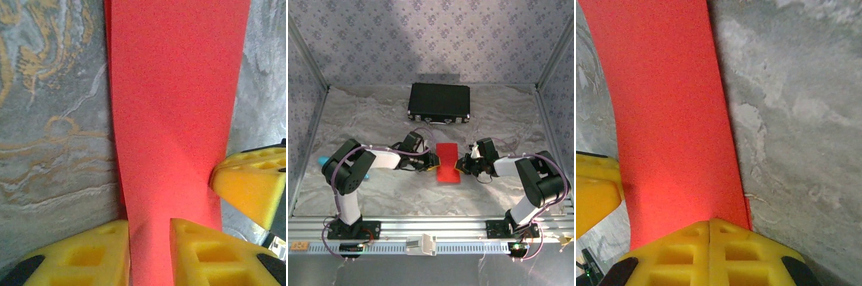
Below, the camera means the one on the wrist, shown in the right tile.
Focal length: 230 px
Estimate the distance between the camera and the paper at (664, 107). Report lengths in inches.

3.8

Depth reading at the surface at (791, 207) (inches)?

2.6

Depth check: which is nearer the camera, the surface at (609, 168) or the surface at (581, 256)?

surface at (609, 168)

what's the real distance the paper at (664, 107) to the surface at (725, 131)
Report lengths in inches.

1.4

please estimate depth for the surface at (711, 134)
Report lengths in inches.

3.2

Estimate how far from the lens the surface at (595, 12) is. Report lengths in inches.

4.7

